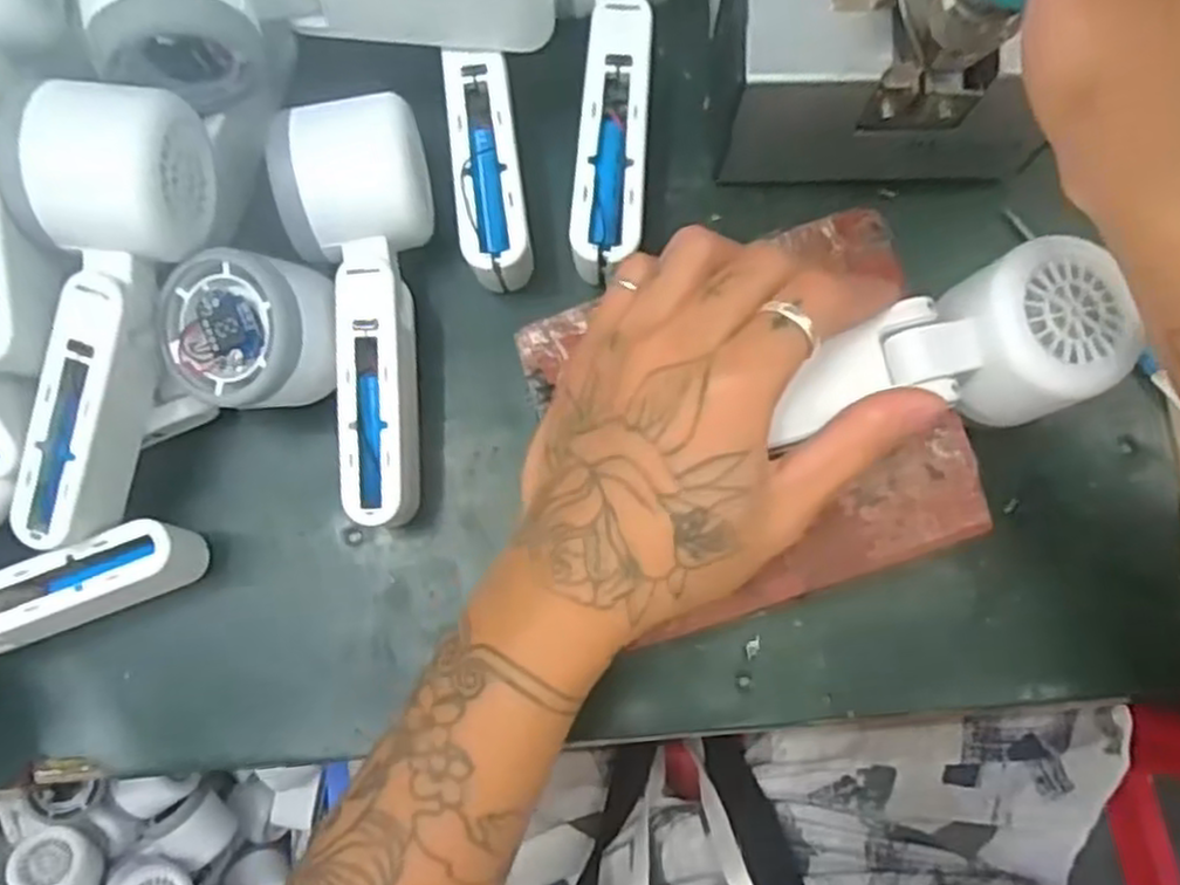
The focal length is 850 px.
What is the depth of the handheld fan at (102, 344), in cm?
31.7
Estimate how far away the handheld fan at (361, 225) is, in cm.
34.0
